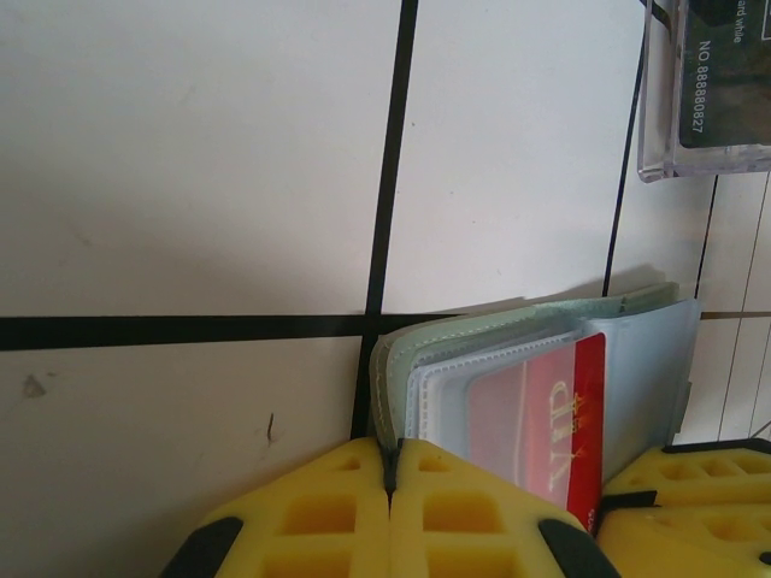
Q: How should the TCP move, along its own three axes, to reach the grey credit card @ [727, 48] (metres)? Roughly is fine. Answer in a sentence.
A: I can touch the grey credit card @ [727, 48] with my fingertips by moving 0.10 m right, 0.07 m up and 0.10 m forward.
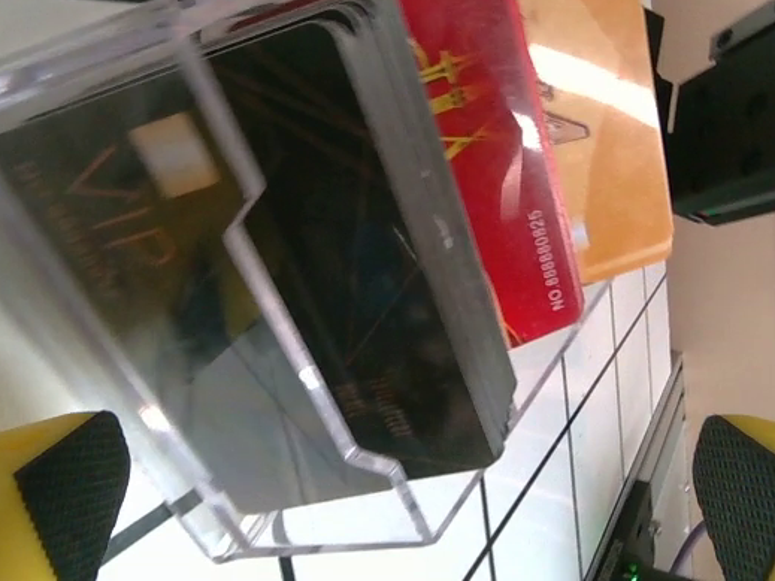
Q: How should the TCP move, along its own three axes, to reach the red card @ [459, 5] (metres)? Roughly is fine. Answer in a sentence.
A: I can touch the red card @ [459, 5] with my fingertips by moving 0.01 m right, 0.06 m up and 0.04 m forward.
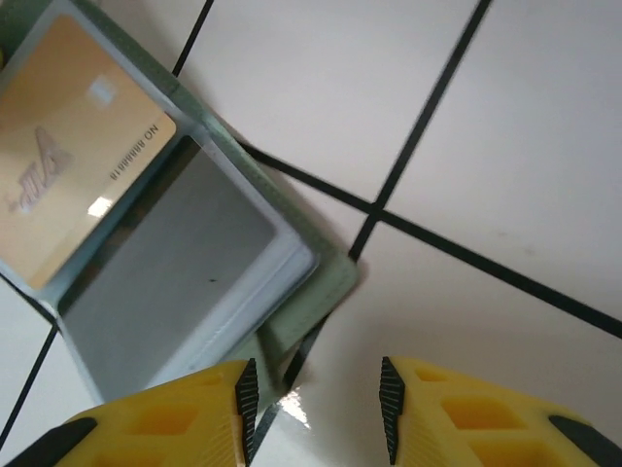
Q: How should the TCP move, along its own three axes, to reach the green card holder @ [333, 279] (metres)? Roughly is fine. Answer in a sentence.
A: I can touch the green card holder @ [333, 279] with my fingertips by moving 0.00 m right, 0.01 m up and 0.03 m forward.
